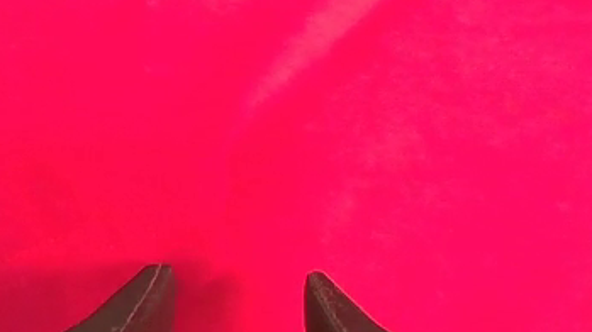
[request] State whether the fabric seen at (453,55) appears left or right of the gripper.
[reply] right
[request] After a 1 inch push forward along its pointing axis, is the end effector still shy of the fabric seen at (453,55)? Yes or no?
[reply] yes
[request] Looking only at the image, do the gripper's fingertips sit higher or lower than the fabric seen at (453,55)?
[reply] lower
